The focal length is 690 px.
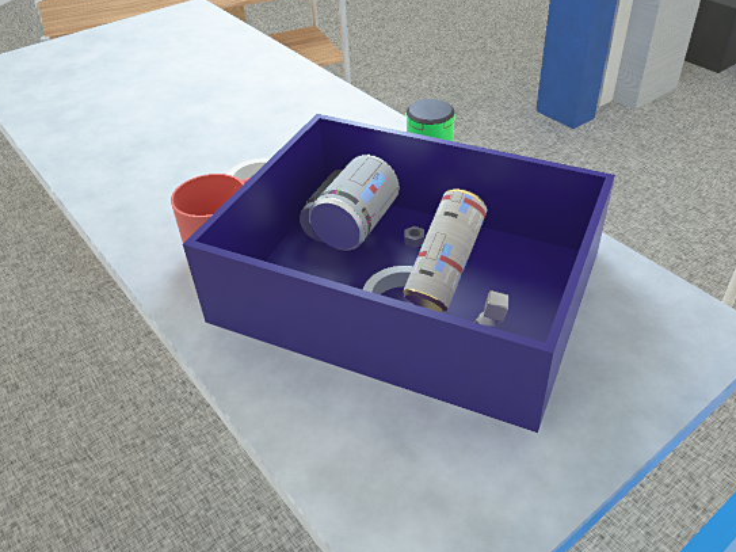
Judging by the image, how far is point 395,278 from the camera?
0.837m

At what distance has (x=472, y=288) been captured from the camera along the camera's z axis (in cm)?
83.9

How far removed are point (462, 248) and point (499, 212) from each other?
168mm

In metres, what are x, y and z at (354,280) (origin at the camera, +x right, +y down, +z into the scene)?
(-0.017, 0.005, 0.860)

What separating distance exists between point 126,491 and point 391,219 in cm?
116.4

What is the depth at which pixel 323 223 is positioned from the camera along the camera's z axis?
0.820m

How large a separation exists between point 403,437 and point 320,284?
0.174 meters

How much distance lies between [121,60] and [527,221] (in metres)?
0.914

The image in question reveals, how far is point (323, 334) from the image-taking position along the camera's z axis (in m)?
0.736

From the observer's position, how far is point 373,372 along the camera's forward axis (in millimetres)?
740

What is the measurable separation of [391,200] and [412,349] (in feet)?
0.792

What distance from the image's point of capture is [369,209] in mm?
811

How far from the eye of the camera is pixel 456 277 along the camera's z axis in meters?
0.751

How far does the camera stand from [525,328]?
0.785 metres

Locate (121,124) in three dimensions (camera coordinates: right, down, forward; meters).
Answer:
(-0.418, -0.257, 1.181)

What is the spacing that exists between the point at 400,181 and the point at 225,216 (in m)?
0.263

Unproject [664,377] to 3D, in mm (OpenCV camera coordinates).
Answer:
(317, 109, 727)

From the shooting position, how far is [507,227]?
0.908 metres
